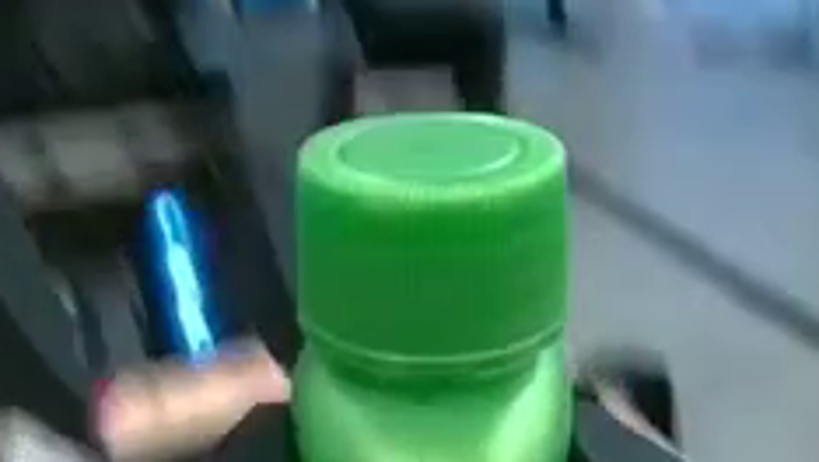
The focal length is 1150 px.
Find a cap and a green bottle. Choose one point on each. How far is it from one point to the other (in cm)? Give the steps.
Cap: at (428, 222), depth: about 8.7 cm
Green bottle: at (428, 379), depth: about 9.1 cm
Gap across the image: about 1.2 cm
Depth gap = 9.1 - 8.7 = 0.4 cm
Distance = sqrt(gap across the image^2 + depth gap^2) = sqrt(1.2^2 + 0.4^2) = 1.3 cm
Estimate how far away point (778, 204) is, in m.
3.002
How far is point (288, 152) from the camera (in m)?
0.216
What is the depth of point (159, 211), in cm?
25.1
